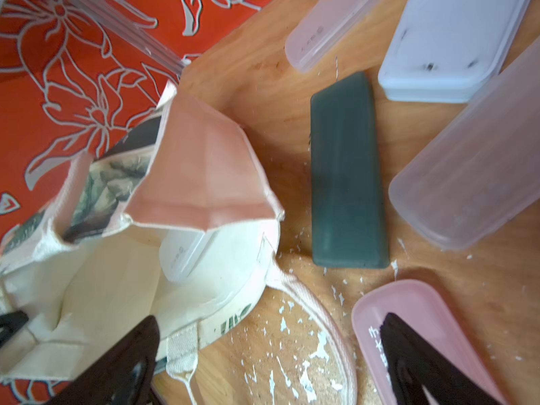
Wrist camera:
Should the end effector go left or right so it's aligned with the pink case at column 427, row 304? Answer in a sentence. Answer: It's right for the pink case at column 427, row 304.
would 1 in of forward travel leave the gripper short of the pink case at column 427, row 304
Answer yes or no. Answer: Yes.
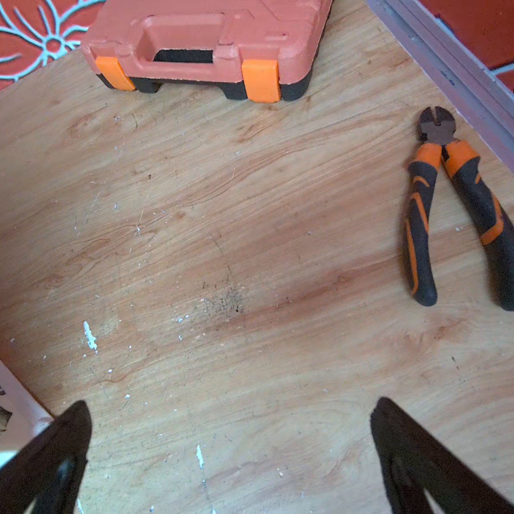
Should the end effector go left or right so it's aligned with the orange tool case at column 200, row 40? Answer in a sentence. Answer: It's left for the orange tool case at column 200, row 40.
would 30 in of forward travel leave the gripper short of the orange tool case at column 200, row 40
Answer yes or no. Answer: No.
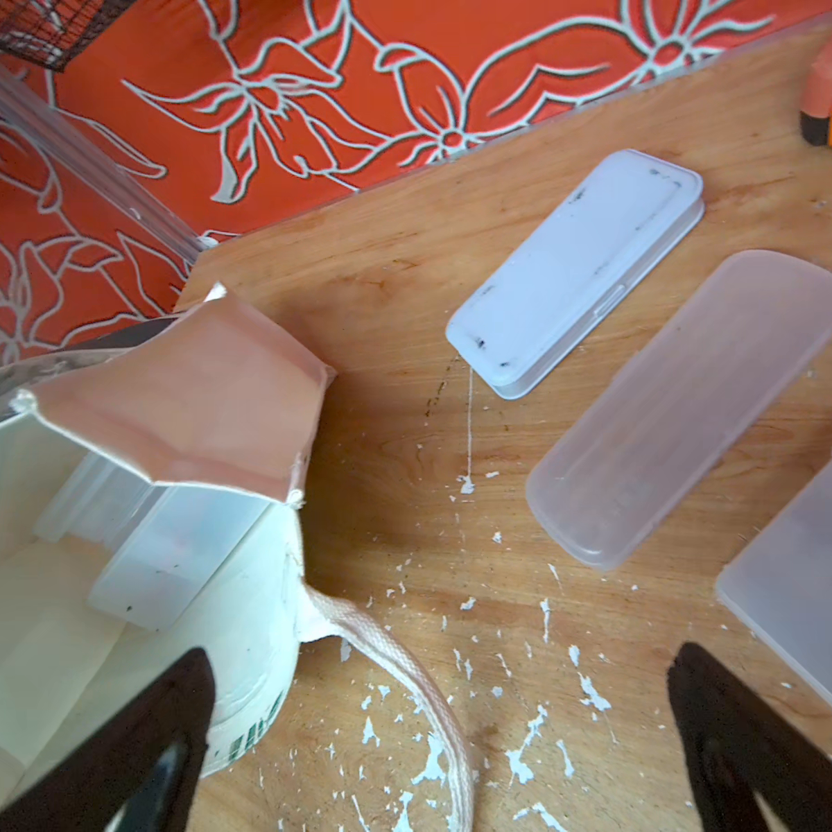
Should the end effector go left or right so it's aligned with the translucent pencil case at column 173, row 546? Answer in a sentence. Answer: It's left for the translucent pencil case at column 173, row 546.
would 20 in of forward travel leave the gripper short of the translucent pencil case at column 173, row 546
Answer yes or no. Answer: No.
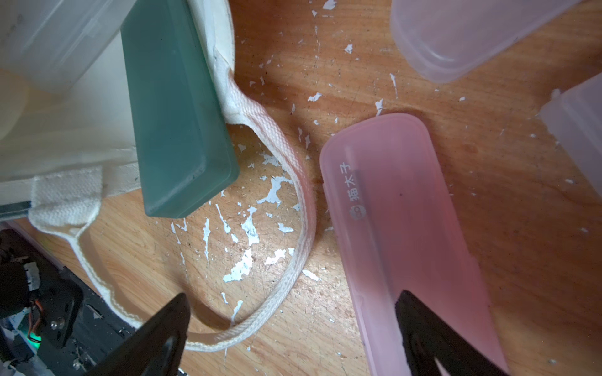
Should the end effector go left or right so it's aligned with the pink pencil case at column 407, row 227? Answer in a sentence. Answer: It's right for the pink pencil case.
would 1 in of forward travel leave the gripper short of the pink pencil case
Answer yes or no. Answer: Yes.
